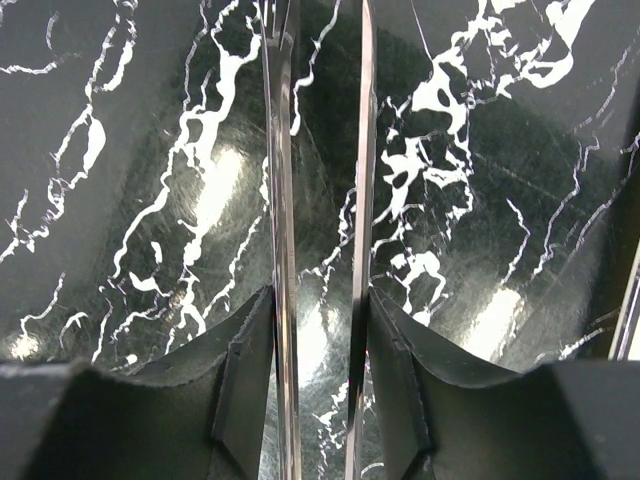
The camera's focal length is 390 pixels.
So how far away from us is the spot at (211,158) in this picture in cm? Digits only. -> 20.0
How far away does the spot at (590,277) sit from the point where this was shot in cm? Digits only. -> 19.9
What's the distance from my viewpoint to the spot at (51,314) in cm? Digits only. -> 22.5
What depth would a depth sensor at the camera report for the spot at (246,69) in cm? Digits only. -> 18.9
